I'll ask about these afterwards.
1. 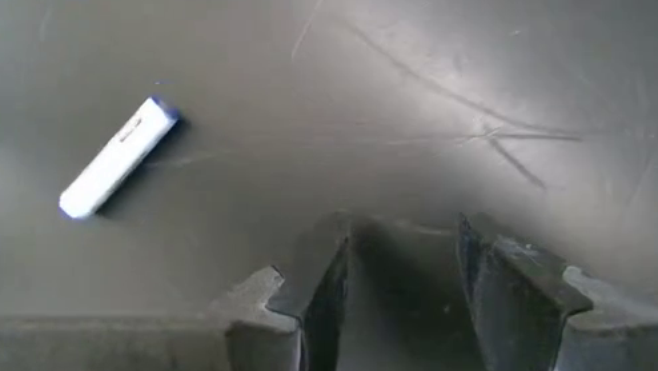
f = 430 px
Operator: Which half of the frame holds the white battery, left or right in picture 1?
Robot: Left.
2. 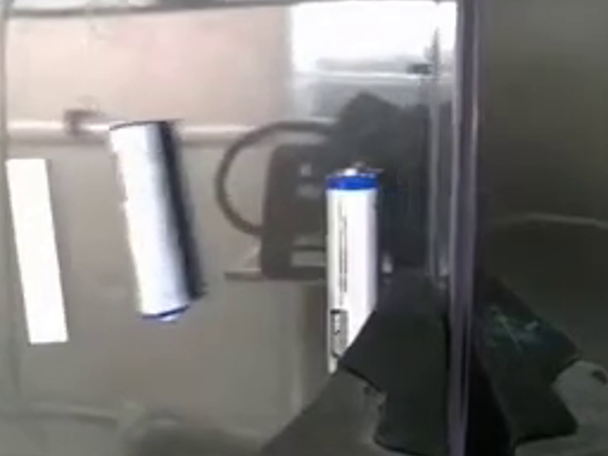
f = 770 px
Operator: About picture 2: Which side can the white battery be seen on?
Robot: Left.
